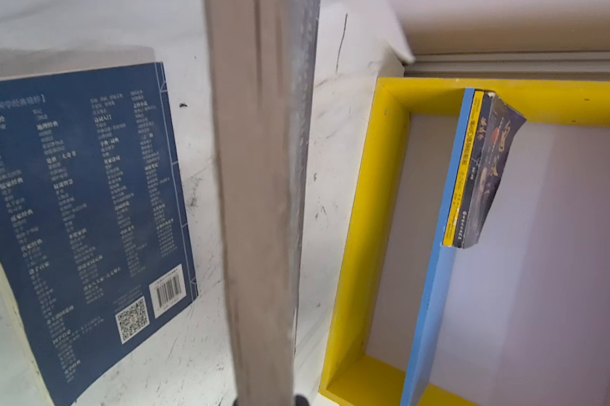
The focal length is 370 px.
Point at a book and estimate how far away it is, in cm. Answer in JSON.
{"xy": [58, 146], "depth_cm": 20.4}
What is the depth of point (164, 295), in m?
0.292
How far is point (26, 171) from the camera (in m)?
0.191
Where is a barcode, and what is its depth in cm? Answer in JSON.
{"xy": [167, 289], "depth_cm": 29.4}
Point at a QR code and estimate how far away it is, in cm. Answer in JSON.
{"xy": [131, 318], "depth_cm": 26.8}
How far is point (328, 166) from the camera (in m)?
0.510
